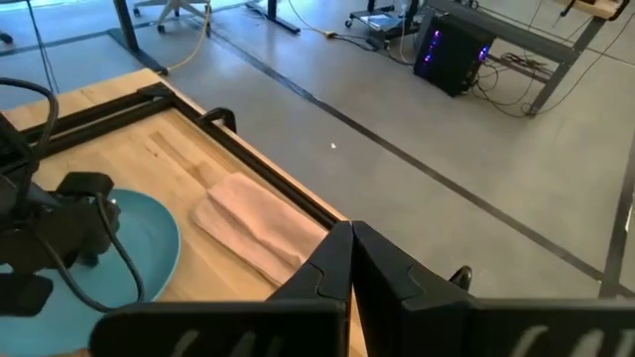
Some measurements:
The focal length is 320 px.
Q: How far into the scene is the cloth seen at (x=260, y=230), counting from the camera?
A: Approximately 54 cm.
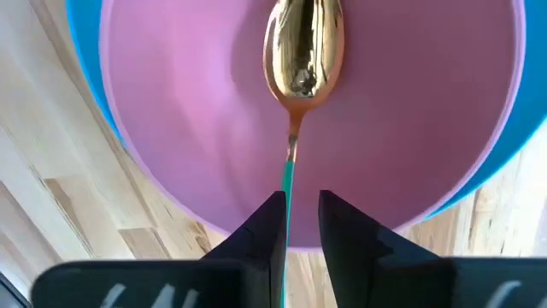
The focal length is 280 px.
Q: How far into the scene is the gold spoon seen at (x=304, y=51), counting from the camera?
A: Approximately 13 cm.
